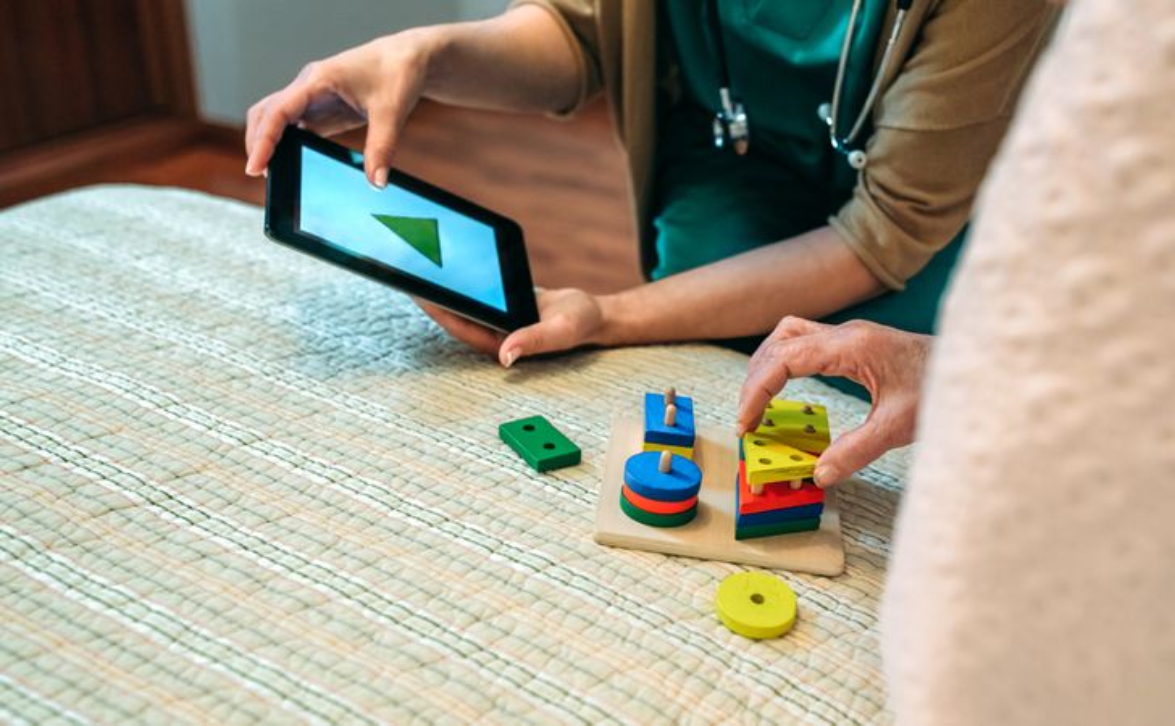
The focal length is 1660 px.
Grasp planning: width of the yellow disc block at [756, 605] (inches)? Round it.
2
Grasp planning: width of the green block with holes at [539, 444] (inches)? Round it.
1
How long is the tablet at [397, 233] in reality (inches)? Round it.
8
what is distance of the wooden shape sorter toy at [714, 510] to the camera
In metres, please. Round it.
1.00
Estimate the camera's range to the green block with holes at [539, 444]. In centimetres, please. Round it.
105
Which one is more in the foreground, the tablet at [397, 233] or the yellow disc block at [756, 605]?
yellow disc block
